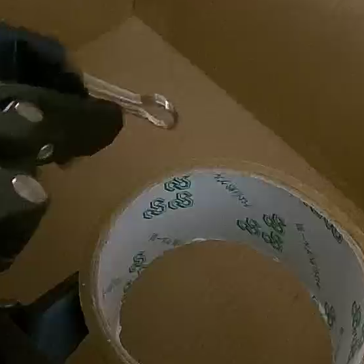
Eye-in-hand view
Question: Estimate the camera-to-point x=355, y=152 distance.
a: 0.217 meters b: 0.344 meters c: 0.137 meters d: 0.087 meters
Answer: a

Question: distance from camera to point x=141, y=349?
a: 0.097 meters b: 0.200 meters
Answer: b

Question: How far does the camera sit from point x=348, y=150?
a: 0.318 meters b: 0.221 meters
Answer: b

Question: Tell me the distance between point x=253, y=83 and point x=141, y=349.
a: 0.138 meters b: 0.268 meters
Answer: a

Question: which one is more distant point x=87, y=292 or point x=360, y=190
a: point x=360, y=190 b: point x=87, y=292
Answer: a

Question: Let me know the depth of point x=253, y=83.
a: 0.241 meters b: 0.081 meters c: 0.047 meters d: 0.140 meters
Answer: a

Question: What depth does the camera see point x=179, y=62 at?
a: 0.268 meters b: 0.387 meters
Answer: a

